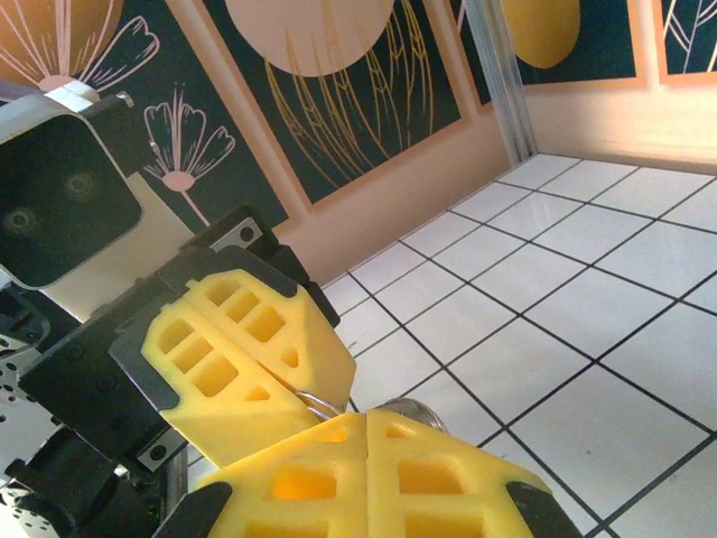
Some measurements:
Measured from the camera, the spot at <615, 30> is 22.0 inches away.
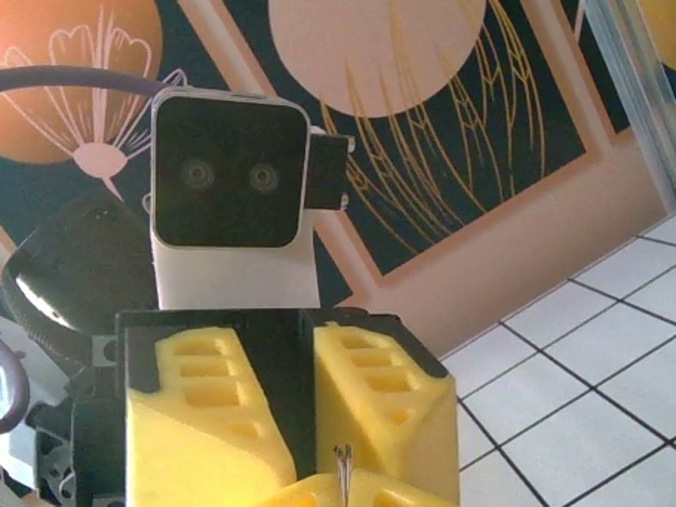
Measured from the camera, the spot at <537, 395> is 21.6 inches away.
